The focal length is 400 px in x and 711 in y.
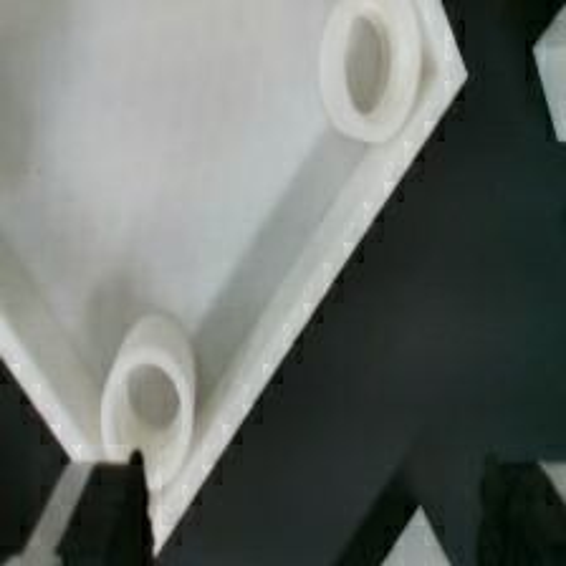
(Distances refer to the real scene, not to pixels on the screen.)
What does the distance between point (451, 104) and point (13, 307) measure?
0.189 meters

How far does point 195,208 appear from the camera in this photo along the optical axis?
170 mm

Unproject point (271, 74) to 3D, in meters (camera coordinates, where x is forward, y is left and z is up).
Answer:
(0.168, 0.007, 0.048)

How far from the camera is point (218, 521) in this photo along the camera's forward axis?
0.629 feet

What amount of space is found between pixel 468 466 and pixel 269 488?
0.106 meters

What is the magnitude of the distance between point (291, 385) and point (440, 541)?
0.326 feet

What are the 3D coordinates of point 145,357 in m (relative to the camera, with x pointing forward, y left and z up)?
(0.152, 0.054, -0.017)

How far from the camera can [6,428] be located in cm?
16.9

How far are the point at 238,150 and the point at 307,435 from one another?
8.3 centimetres

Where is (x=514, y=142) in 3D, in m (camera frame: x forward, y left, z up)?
(0.191, -0.108, 0.036)

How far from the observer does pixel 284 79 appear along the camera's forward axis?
169 mm

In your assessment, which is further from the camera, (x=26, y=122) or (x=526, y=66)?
(x=526, y=66)

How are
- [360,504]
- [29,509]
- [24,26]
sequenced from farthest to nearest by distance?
[360,504] > [29,509] > [24,26]

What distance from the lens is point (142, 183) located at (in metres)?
0.165

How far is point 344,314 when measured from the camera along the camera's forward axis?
188 millimetres

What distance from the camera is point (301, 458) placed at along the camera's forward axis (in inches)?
7.67

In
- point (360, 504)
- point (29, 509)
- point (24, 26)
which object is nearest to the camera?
point (24, 26)

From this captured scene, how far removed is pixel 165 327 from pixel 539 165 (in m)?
0.181

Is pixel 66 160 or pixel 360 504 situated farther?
pixel 360 504

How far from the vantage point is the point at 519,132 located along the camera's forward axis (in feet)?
0.626

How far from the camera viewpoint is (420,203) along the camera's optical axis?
18.7 centimetres

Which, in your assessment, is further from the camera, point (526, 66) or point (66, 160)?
point (526, 66)

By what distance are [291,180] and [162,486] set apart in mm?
92
